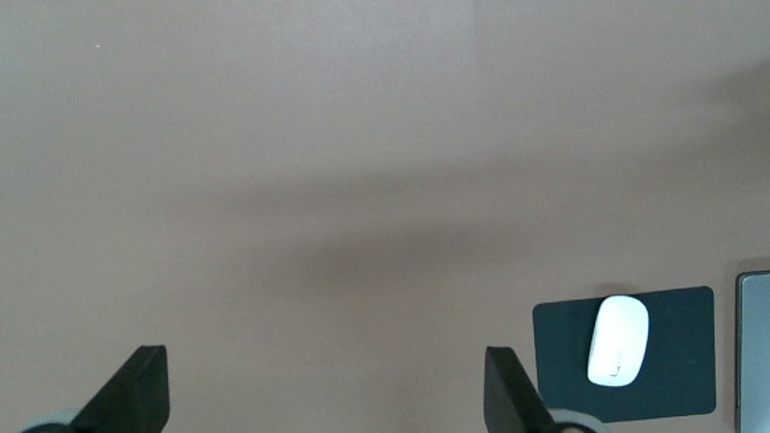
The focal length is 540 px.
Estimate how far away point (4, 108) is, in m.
0.609
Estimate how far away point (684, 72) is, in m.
0.575
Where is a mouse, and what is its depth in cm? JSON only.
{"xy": [620, 337], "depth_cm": 62.0}
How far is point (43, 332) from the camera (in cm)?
65.9
